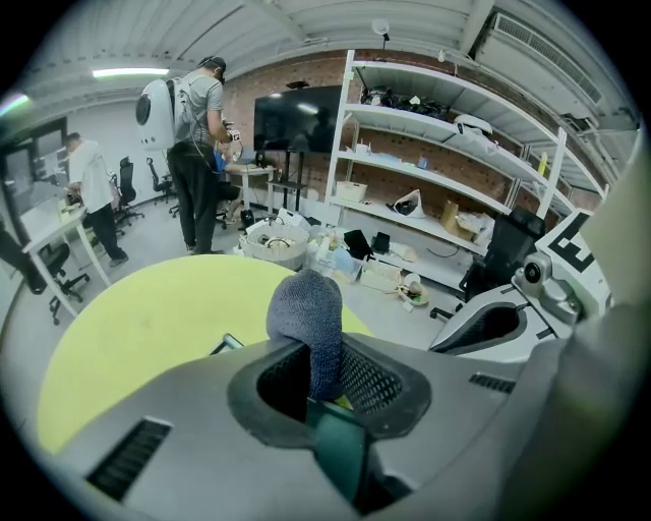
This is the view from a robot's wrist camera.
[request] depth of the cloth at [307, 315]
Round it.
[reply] About 0.1 m
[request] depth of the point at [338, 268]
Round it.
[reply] About 1.4 m
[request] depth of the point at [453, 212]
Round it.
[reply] About 1.1 m
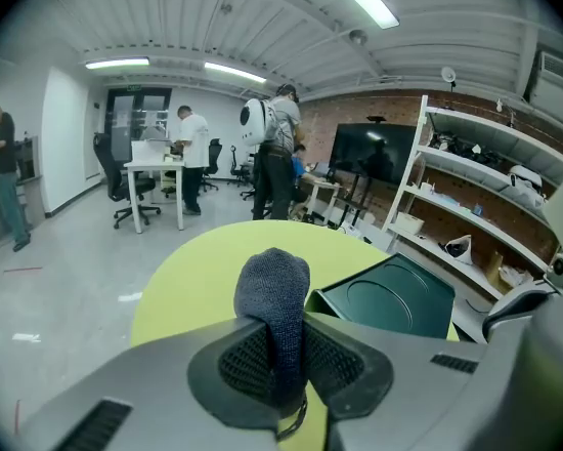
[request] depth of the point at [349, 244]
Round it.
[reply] About 0.5 m
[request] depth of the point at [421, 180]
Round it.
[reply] About 1.6 m
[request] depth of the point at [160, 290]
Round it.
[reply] About 0.2 m
